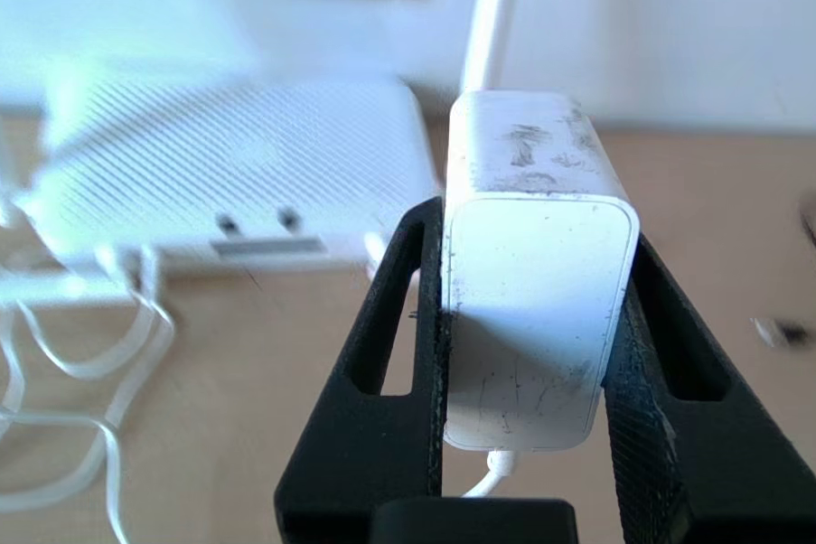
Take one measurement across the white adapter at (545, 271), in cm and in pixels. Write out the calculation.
Physical size ≈ 2.9 cm
Opposite edges: (443, 268), (628, 275)
Size in pixels = √((628 - 443)² + (275 - 268)²) = 185 px
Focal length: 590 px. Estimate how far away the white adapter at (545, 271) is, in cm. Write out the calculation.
Depth = focal length × physical size / size in pixels = 590 × 2.9 / 185 = 9.2 cm
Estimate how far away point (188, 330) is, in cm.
31.1
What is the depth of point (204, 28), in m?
0.326
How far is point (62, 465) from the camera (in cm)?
26.4
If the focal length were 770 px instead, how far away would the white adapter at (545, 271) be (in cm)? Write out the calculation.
Depth = focal length × physical size / size in pixels = 770 × 2.9 / 185 = 12.1 cm
